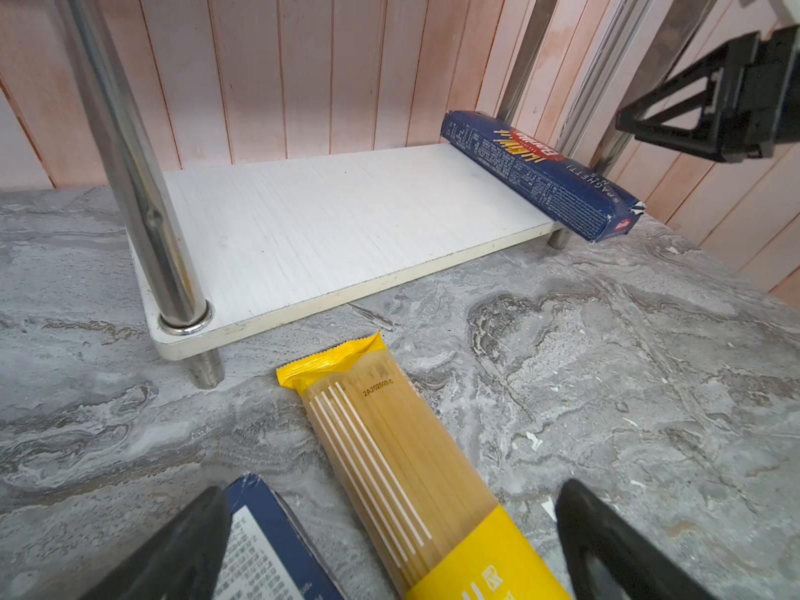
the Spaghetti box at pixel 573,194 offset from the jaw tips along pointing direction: 31.0 cm
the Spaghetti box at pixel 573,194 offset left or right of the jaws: right: 19.9 cm
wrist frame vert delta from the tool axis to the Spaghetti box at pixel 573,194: up: 2.9 cm
